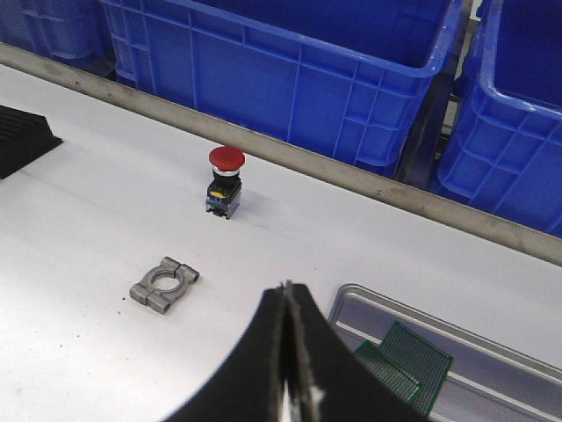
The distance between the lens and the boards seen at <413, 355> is 15.6 inches.
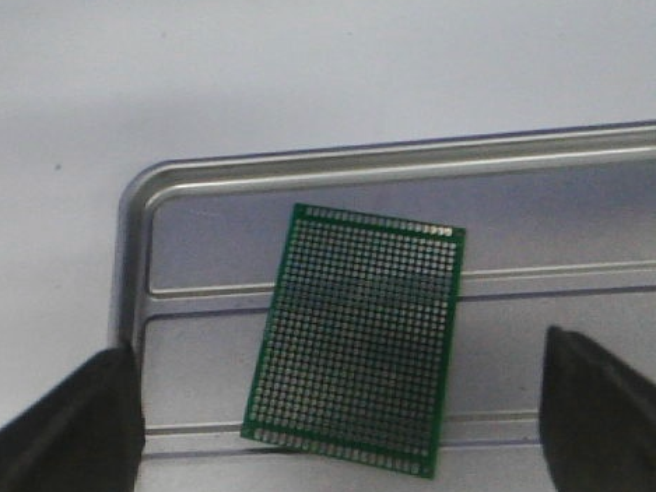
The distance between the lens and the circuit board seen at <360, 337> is 8.9 inches.
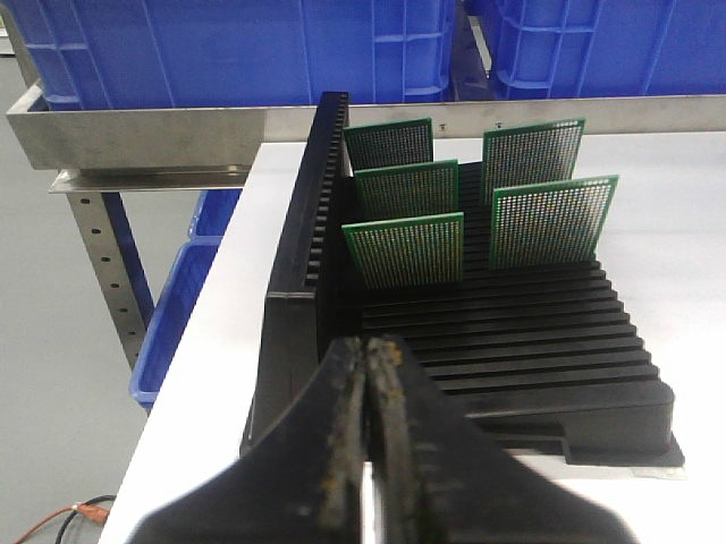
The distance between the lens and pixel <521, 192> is 11.1 inches.
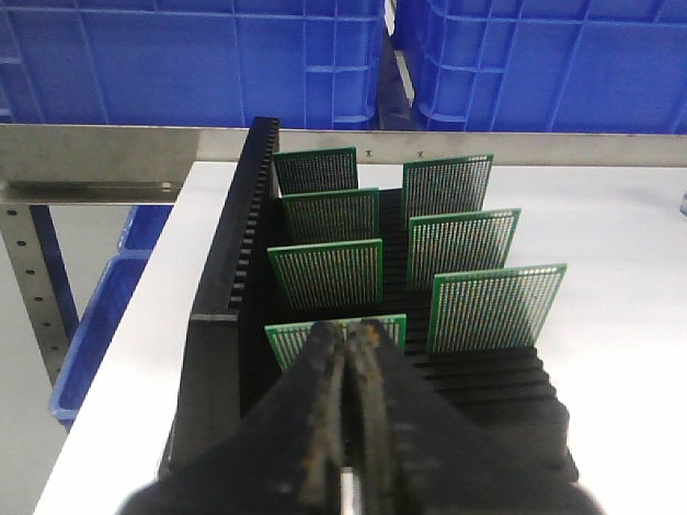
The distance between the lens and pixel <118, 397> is 12.2 inches.
